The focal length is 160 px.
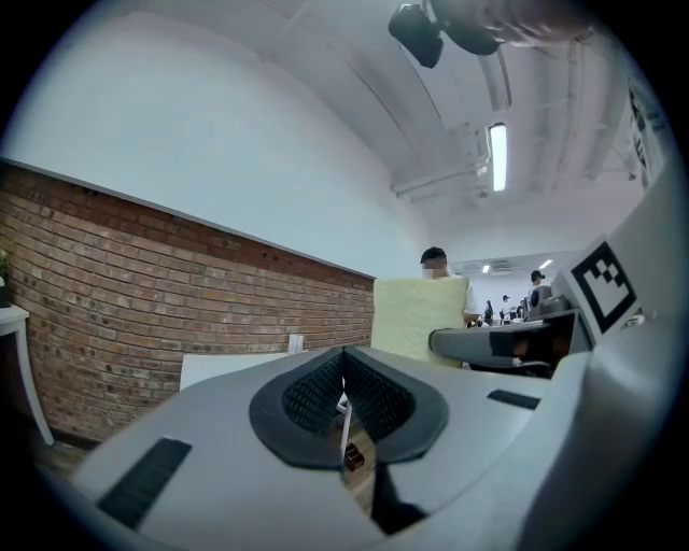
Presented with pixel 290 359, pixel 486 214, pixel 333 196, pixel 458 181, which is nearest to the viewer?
pixel 290 359

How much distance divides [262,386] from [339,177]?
5.017 ft

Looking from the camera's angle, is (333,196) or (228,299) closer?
(228,299)

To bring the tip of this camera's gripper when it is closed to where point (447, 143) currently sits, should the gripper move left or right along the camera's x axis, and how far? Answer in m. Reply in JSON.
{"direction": "right", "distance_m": 1.323}

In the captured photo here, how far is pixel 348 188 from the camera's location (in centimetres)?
137.5

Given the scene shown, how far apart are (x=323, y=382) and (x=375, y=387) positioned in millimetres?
30

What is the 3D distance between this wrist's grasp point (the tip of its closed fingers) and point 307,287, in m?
1.091

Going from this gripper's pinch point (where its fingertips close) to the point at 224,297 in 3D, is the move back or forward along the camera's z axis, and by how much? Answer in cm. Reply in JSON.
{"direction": "forward", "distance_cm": 64.6}

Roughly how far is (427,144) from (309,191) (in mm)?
1828

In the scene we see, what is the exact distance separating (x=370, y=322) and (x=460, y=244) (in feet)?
9.417

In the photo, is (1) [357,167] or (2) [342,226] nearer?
(2) [342,226]

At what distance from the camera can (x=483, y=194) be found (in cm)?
208.7

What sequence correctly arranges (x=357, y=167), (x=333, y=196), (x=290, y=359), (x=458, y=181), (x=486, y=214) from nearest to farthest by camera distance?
1. (x=290, y=359)
2. (x=333, y=196)
3. (x=357, y=167)
4. (x=458, y=181)
5. (x=486, y=214)

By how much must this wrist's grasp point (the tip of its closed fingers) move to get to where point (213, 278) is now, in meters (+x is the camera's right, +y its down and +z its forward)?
(-0.694, -0.028, 0.609)

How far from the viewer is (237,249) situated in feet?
2.693

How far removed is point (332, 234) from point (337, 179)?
52.3 cm

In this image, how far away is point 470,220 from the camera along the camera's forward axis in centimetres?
292.1

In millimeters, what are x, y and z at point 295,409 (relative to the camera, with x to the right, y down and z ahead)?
(-23, 65, 62)

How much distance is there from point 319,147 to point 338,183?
0.340m

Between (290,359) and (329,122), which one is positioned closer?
(290,359)

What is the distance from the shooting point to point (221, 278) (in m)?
0.750

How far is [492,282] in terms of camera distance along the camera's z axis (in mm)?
3548

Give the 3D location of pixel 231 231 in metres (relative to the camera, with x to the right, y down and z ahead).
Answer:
(-0.577, -0.213, 0.724)

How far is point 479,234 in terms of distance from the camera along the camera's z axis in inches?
110.74

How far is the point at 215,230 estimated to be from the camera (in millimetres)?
731

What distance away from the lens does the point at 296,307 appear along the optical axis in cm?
108.6

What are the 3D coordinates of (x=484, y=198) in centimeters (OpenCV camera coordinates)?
(253.8, -135.6, 223.8)
